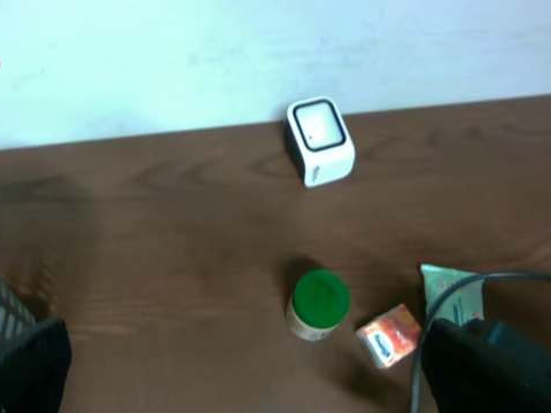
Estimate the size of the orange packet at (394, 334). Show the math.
True size ≈ 7.4 cm
Edges: (369, 351), (416, 321)
Size in the image = √((416 - 369)² + (351 - 321)²) = 56 px
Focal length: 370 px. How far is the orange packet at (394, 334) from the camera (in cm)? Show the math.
Distance = focal length × true size / size in the image = 370 × 7.4 / 56 = 48.9 cm
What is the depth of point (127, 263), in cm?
54.7
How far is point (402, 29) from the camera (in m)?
0.59
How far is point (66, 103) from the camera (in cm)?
60.5
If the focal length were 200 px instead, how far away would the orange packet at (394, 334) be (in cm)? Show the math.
Distance = focal length × true size / size in the image = 200 × 7.4 / 56 = 26.4 cm
